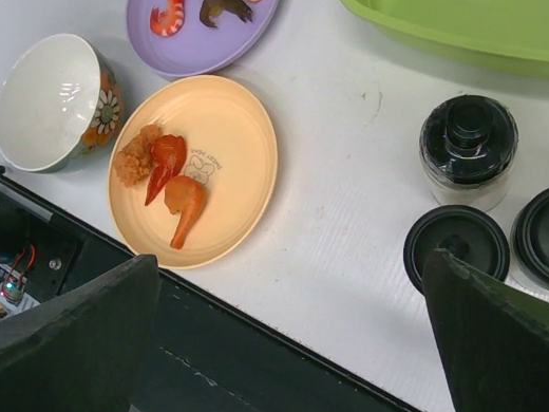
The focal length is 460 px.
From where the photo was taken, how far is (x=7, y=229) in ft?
1.77

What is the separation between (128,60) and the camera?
0.56 metres

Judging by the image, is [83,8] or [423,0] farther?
[83,8]

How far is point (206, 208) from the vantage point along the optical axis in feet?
1.54

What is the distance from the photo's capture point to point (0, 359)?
72mm

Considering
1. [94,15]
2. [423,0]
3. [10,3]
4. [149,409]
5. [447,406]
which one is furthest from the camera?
[10,3]

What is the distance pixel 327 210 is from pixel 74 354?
340mm

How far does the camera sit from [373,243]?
399 mm

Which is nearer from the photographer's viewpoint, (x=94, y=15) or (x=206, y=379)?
(x=206, y=379)

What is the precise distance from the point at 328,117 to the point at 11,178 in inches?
17.10

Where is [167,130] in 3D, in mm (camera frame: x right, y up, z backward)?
(-117, 83, -505)

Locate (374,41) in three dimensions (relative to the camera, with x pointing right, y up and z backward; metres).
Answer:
(0.096, 0.158, -0.434)

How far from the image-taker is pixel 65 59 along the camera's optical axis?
0.53 meters

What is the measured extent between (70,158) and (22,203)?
16.6 centimetres

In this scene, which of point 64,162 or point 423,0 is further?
point 64,162

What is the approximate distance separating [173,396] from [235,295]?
0.12 m

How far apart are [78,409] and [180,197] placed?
1.213 ft

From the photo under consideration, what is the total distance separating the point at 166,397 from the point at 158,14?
426 millimetres

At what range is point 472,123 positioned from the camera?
24.4 cm

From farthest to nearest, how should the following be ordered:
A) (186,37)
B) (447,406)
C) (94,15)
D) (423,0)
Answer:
(94,15), (186,37), (423,0), (447,406)

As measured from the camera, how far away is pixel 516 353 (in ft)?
0.28

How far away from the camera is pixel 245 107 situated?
0.46 meters

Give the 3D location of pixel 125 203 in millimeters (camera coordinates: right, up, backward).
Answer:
(-162, 3, -502)
